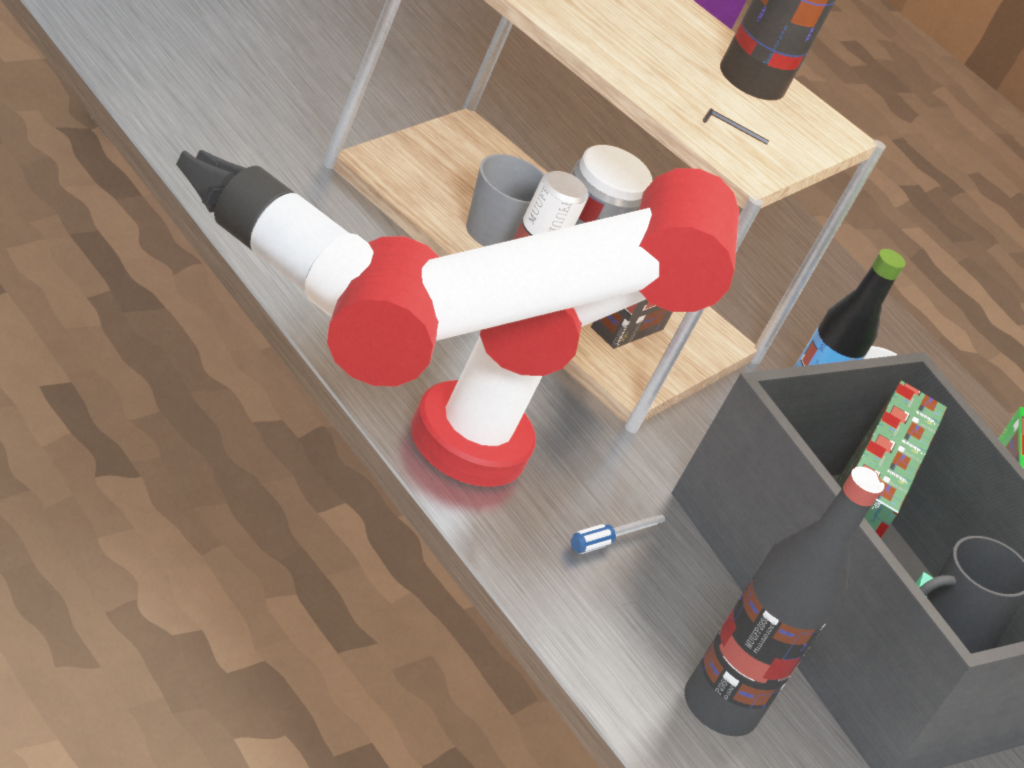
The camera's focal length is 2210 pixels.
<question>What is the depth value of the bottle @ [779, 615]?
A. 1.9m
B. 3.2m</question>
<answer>A. 1.9m</answer>
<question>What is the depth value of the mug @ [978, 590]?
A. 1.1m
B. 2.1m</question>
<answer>B. 2.1m</answer>
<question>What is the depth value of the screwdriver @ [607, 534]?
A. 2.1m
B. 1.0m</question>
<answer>A. 2.1m</answer>
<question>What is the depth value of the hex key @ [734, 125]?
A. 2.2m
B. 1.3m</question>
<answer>A. 2.2m</answer>
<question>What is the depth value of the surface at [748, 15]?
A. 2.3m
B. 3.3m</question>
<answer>A. 2.3m</answer>
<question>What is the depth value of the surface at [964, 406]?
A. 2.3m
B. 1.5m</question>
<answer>A. 2.3m</answer>
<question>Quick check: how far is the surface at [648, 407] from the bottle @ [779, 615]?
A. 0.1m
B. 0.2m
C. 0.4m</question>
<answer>C. 0.4m</answer>
